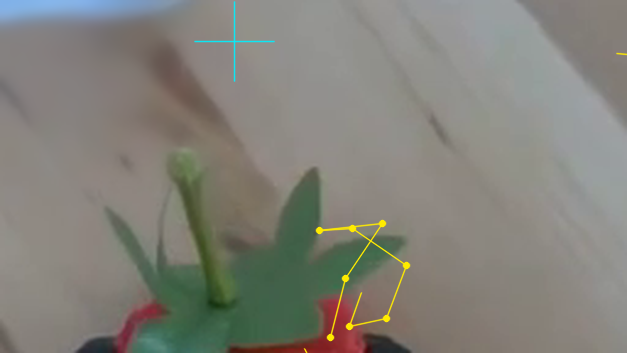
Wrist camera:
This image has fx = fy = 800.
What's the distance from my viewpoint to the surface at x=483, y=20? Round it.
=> 12 centimetres
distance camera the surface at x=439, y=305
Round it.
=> 12 centimetres
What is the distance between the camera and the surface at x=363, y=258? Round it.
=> 11 centimetres
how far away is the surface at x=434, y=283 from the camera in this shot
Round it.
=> 12 centimetres
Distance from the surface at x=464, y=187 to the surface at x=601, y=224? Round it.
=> 2 centimetres
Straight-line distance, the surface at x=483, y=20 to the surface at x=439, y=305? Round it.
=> 4 centimetres
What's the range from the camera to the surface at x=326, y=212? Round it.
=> 12 centimetres
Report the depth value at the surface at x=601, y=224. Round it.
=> 12 centimetres
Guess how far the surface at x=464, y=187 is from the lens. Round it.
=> 12 centimetres
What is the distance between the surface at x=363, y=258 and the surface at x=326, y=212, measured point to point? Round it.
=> 1 centimetre
